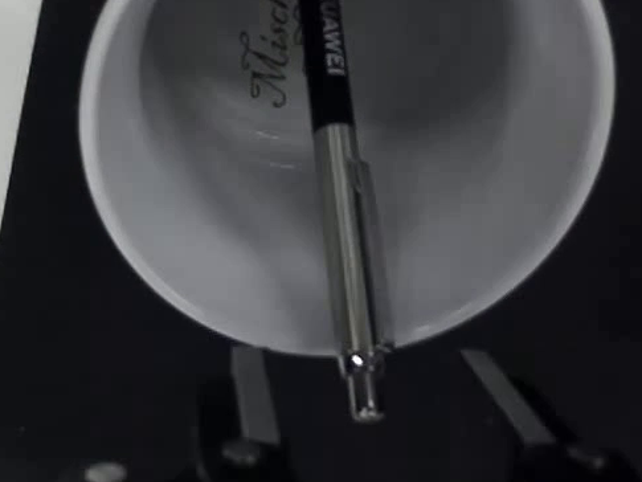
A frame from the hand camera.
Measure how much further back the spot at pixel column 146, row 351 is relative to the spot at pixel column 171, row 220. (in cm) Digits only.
12.2
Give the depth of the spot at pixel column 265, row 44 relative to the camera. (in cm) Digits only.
26.0
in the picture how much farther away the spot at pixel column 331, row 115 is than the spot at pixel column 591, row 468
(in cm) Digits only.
6.5
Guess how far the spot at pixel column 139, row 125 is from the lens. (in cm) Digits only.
20.3
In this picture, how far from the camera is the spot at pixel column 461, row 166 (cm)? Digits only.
21.1
